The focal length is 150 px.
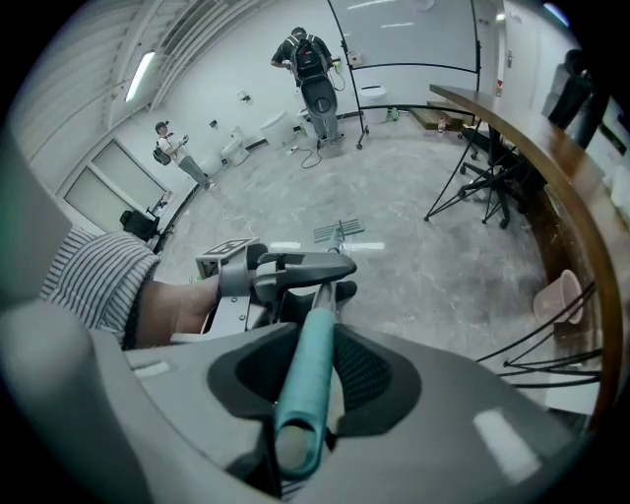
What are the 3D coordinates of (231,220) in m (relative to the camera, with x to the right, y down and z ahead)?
(-1.006, -0.354, 1.623)

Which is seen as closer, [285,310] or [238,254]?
[238,254]

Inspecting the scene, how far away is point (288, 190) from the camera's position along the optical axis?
4.890ft

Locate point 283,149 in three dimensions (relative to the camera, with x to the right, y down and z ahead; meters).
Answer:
(-0.574, -1.764, 2.261)

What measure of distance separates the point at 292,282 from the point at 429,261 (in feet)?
2.849

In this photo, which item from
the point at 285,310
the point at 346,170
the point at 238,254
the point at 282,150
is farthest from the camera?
the point at 282,150

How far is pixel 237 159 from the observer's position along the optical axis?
2670mm

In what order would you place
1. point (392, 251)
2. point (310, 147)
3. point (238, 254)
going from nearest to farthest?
point (238, 254) → point (392, 251) → point (310, 147)

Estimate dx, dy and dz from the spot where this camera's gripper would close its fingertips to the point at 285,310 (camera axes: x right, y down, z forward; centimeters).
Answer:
(-3.4, 2.9, 8.5)

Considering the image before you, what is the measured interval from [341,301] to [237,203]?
205.6cm

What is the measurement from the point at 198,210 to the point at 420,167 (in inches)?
135.50

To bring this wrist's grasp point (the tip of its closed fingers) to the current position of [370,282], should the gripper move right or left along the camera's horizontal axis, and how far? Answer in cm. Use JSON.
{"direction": "right", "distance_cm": 30.7}

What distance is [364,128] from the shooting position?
5.287ft

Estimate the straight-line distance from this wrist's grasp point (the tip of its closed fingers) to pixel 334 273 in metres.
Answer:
0.063

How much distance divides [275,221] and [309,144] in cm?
156.4

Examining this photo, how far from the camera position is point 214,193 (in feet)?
7.965

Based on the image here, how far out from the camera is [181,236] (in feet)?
6.961

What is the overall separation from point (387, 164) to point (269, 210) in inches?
48.36

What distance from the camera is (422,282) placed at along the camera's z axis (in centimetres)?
68.3

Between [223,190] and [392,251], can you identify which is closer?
[392,251]

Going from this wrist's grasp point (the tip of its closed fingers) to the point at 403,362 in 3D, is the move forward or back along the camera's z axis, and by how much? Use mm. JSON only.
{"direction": "back", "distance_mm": 53}

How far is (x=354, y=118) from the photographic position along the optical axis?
2116 mm

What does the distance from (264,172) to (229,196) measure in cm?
64.2

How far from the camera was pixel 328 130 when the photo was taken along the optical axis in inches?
64.48

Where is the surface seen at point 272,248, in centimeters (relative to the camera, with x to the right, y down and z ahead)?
(-35.1, -1.6, 116.1)

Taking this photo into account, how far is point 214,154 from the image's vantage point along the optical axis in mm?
2994

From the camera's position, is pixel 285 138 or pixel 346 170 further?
pixel 285 138
